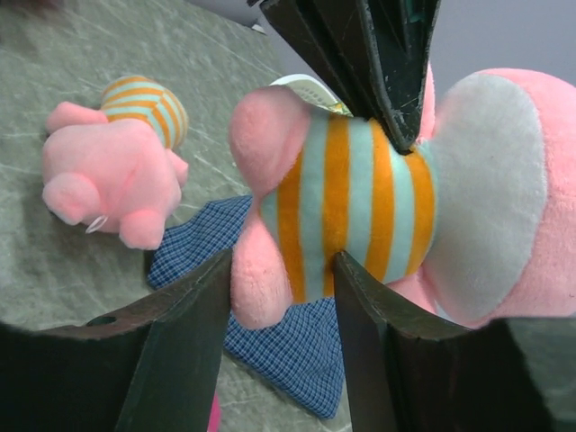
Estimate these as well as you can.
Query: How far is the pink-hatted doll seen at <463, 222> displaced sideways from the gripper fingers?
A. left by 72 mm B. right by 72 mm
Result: B
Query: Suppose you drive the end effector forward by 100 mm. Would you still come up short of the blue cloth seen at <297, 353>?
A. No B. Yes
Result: A
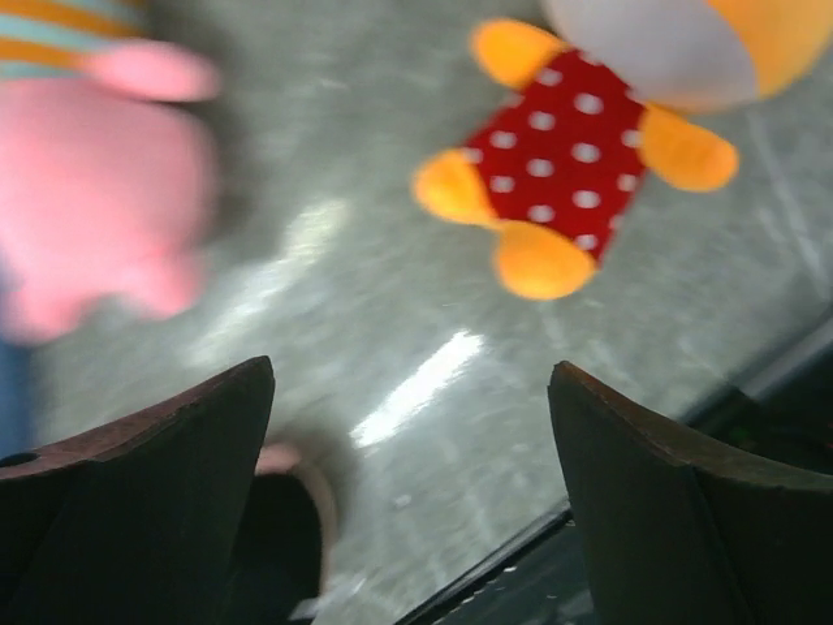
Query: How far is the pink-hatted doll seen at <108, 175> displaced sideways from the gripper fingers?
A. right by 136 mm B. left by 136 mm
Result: B
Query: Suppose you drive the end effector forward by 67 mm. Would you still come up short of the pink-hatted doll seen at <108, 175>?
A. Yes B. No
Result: A
